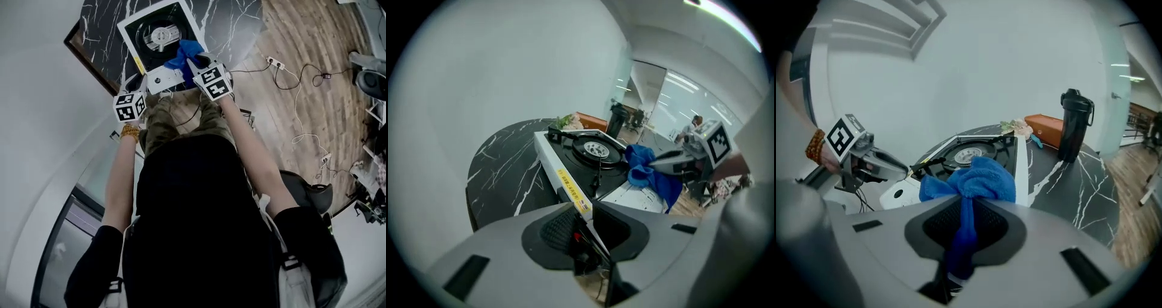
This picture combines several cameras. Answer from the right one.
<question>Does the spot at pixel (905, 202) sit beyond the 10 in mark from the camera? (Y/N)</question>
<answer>N</answer>
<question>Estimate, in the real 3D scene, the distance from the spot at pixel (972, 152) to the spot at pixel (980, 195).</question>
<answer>5.8 in</answer>
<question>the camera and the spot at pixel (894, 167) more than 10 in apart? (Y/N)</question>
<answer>N</answer>
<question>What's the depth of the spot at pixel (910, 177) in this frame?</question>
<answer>7.7 in</answer>
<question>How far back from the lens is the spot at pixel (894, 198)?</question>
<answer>5.7 in</answer>
